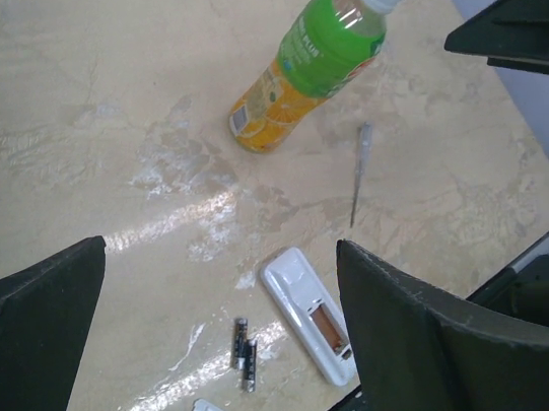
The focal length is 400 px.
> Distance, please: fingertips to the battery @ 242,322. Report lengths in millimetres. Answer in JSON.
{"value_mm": 233}
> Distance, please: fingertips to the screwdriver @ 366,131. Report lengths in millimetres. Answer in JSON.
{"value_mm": 393}
